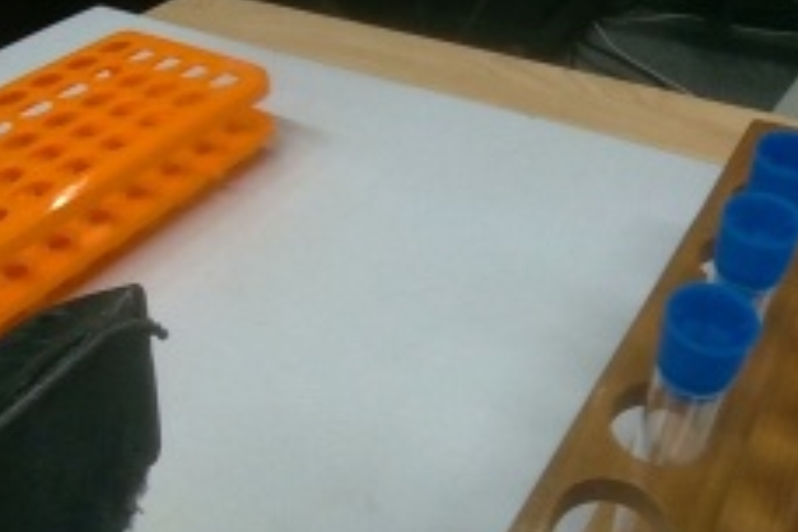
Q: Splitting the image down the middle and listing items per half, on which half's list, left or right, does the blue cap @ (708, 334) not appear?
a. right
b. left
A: b
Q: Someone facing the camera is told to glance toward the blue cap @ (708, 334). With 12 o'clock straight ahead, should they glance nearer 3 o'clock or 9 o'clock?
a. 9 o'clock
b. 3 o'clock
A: a
